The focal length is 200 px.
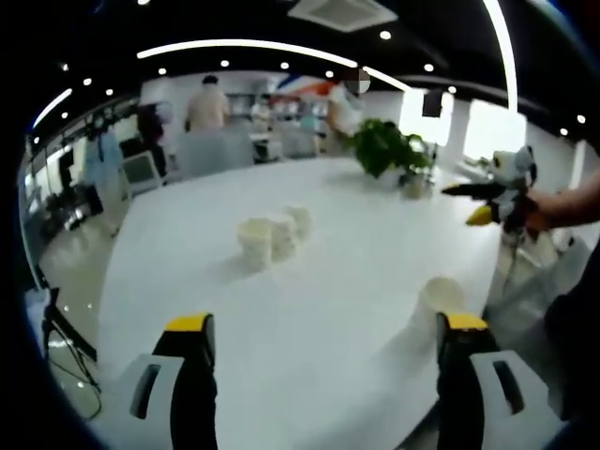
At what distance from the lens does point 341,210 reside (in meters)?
0.633

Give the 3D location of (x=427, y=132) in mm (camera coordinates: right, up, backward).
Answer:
(3071, 2822, -4653)

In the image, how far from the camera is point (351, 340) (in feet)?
0.853

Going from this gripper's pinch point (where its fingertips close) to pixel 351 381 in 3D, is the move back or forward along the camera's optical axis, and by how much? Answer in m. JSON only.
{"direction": "forward", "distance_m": 0.080}

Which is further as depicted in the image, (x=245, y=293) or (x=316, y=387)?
(x=245, y=293)

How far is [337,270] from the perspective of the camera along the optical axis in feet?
1.292

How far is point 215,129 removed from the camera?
2.936 ft

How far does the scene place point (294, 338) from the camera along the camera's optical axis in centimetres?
25.9

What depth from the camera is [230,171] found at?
3.280 feet

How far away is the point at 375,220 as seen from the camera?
0.589m

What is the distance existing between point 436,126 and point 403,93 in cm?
155.5

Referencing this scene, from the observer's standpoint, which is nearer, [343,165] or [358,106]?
[343,165]

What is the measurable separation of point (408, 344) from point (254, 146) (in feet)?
9.999

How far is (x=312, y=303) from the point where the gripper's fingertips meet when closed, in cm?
20.7

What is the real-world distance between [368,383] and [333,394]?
0.160 ft

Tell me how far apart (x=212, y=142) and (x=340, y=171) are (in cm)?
74.3

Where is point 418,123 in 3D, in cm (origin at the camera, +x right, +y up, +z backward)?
(288.9, 318.7, -479.7)

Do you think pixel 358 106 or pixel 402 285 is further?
pixel 358 106

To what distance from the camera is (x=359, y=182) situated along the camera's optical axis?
2.984ft

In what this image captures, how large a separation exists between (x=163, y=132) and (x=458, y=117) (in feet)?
21.704

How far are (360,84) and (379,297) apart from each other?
60.52 inches

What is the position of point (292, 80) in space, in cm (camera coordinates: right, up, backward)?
(-78.5, 421.3, -439.1)

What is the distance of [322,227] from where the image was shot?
534 mm

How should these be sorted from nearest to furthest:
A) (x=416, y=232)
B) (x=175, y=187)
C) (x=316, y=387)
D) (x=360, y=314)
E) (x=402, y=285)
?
1. (x=316, y=387)
2. (x=360, y=314)
3. (x=402, y=285)
4. (x=416, y=232)
5. (x=175, y=187)

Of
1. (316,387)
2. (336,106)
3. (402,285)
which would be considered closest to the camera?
(316,387)

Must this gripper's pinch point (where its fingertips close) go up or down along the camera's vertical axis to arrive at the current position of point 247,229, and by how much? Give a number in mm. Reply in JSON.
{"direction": "up", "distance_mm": 54}

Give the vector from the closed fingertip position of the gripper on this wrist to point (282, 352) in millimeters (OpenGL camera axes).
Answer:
(-51, -117, -113)
